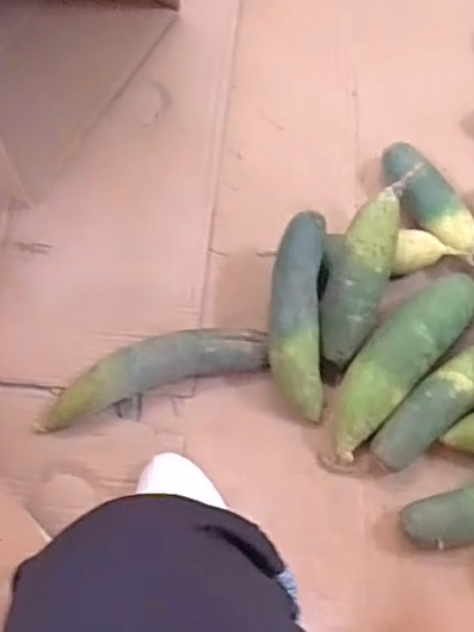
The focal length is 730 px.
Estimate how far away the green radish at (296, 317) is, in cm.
74.0
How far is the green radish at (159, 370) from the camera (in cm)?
74.0
